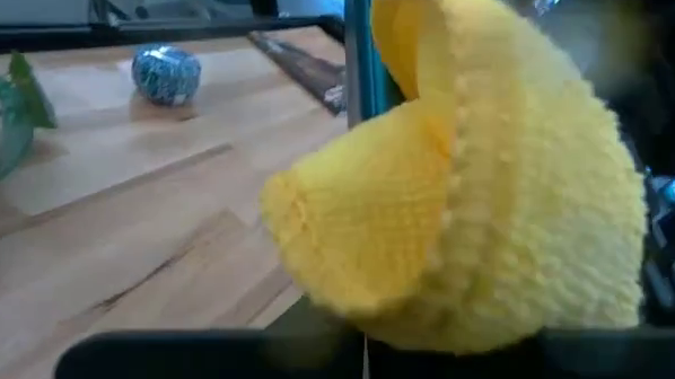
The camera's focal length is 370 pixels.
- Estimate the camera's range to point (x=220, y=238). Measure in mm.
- 294 mm from the camera.
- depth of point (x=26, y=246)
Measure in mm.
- The depth is 230 mm.
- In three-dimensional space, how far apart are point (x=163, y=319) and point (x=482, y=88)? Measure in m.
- Roughly 0.239 m in a straight line.
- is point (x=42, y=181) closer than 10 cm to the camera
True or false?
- False
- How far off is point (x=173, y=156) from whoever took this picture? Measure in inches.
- It's roughly 13.4 in from the lens.
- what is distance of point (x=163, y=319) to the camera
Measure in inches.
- It's roughly 9.0 in from the lens.
